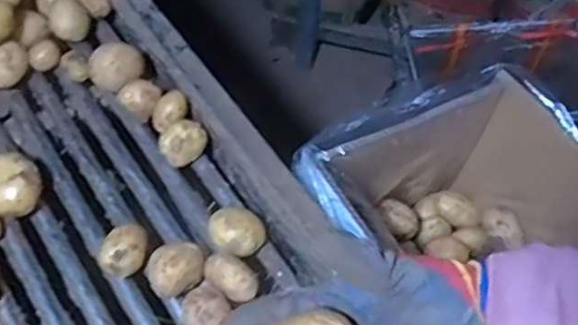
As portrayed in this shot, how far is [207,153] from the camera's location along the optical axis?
25.63 inches

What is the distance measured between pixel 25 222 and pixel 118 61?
184mm

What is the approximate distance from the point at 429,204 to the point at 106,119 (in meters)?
0.417

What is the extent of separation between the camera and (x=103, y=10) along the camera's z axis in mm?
705

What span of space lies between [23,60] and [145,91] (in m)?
0.140

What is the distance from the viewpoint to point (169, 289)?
0.522 meters

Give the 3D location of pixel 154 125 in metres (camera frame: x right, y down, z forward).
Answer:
(-0.137, -0.038, 0.629)

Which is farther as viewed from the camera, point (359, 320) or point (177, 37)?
point (177, 37)

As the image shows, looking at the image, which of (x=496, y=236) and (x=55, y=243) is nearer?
(x=55, y=243)

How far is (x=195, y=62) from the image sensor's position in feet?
2.077

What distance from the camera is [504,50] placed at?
894 mm

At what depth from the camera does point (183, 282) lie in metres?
0.524

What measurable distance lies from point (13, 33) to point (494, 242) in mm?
582

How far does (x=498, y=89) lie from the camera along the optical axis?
0.688m

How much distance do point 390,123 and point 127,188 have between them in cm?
27.2

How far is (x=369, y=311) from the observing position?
385 mm

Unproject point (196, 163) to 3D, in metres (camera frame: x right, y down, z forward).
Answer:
(-0.095, 0.001, 0.633)

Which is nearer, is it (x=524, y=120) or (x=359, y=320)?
(x=359, y=320)

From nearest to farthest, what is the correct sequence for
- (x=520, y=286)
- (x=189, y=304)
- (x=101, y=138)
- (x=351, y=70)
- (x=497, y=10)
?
(x=520, y=286), (x=189, y=304), (x=101, y=138), (x=497, y=10), (x=351, y=70)

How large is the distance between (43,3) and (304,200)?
0.388 meters

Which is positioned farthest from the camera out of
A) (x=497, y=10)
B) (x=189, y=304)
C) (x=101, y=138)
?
(x=497, y=10)

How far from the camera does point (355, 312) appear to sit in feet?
1.270

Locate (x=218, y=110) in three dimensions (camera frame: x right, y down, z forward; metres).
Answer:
(-0.069, -0.051, 0.603)
